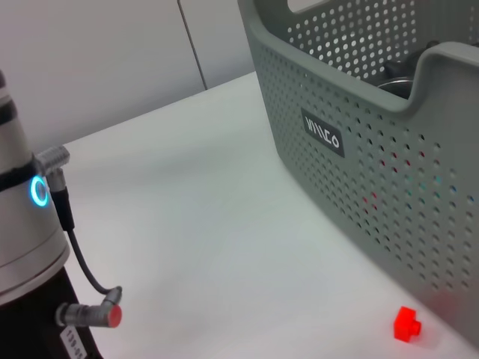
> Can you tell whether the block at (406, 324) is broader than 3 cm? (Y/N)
N.
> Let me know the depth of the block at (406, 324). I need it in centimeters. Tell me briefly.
Approximately 28.5 cm.
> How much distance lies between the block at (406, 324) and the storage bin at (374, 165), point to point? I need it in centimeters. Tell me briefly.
The distance is about 10.3 cm.
